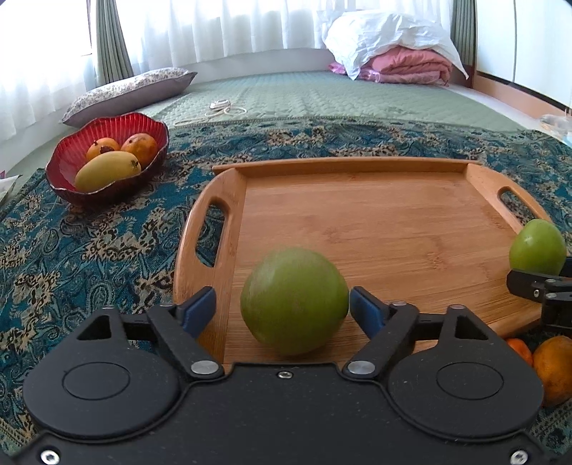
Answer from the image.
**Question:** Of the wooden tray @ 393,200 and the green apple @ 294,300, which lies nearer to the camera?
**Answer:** Should be the green apple.

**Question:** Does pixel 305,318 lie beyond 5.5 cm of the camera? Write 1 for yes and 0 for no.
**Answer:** 1

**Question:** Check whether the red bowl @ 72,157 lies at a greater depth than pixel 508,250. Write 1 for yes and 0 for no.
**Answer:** 1

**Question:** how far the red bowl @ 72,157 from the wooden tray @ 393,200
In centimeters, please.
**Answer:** About 48.3 cm apart.

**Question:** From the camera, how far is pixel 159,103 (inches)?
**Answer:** Depth: 40.1 in.

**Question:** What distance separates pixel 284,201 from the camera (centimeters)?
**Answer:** Maybe 27.7 cm.

